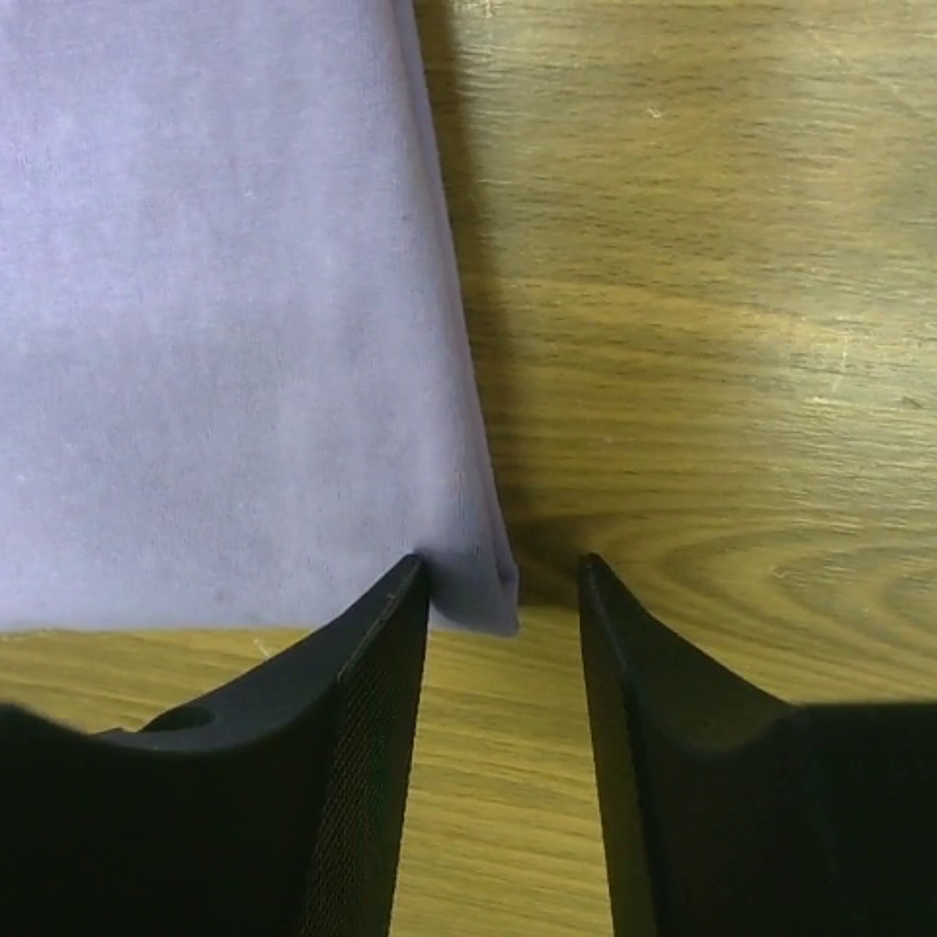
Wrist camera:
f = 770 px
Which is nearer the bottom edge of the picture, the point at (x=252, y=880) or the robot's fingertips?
The point at (x=252, y=880).
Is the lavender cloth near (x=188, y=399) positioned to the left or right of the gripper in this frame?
Left.
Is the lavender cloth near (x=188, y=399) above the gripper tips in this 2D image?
Yes.
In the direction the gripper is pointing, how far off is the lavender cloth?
2.4 cm.
